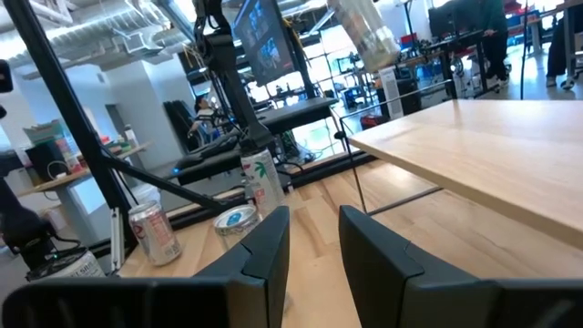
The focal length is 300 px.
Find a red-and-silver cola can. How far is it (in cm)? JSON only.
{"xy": [148, 220], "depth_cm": 55.3}
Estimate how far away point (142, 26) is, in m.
4.141
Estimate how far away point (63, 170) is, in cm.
206.9
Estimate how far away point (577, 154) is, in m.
0.215
